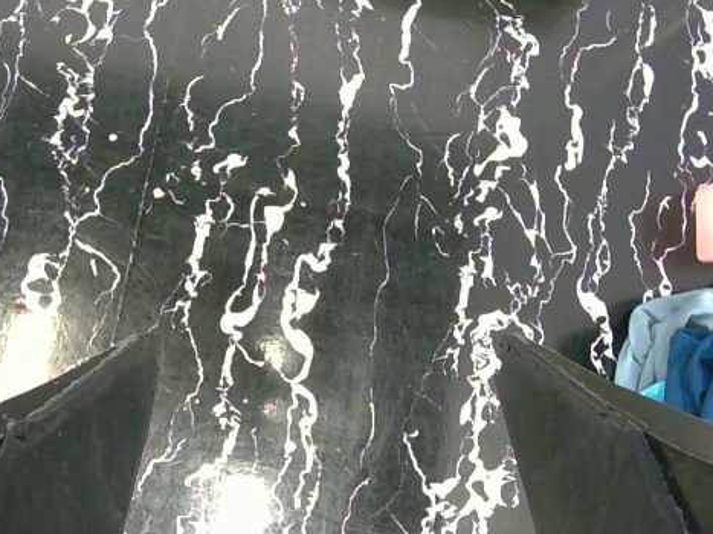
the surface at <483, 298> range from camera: 436 mm
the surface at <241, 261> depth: 406 mm
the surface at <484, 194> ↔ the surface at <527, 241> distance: 47 mm
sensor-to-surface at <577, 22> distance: 477 mm
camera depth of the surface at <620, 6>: 486 mm
